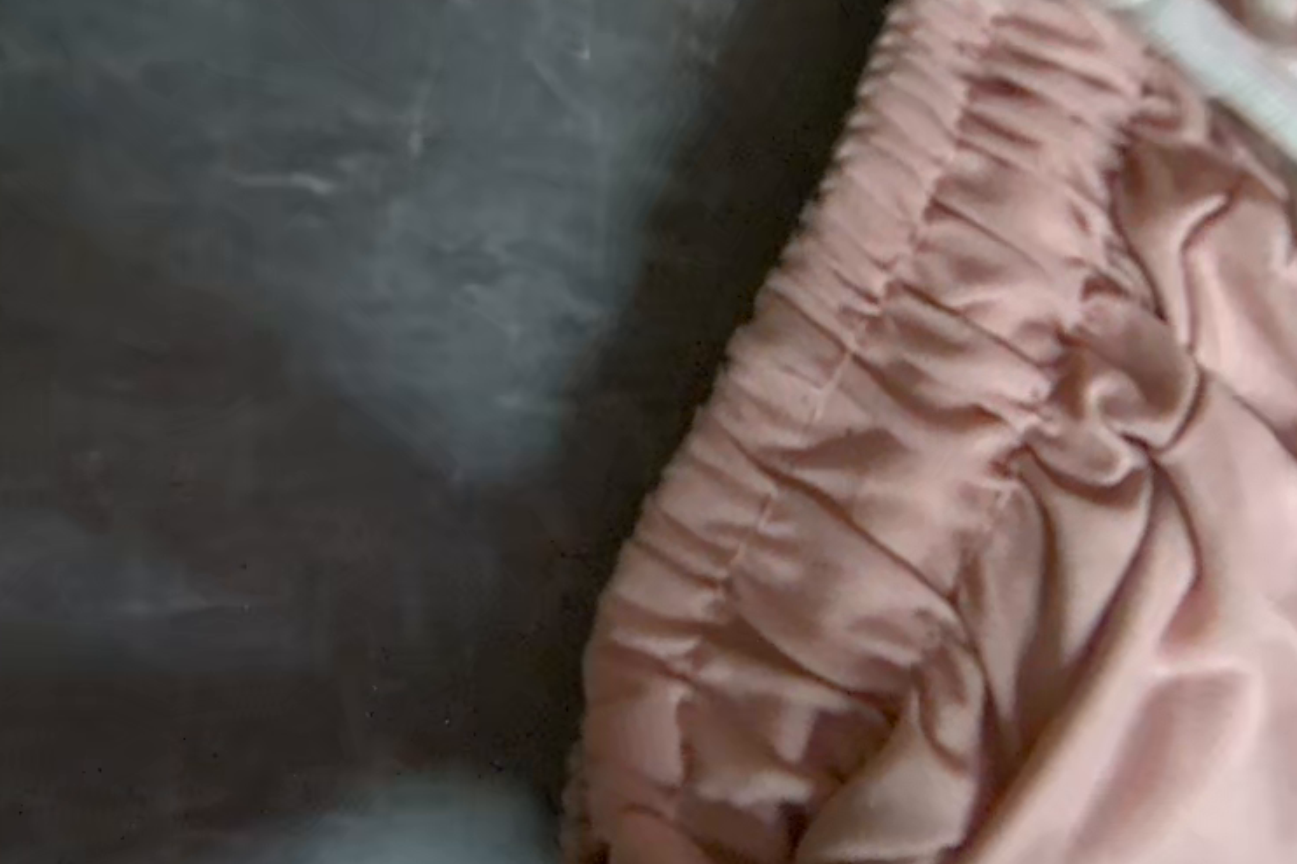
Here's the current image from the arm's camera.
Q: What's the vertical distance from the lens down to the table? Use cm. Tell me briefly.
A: The camera is at 10.8 cm.
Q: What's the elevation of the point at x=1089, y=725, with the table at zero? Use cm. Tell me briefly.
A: Its height is 2.4 cm.
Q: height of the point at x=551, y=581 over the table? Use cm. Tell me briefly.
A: It's 0.0 cm up.
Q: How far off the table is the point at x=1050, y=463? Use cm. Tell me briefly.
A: It's 1.7 cm up.
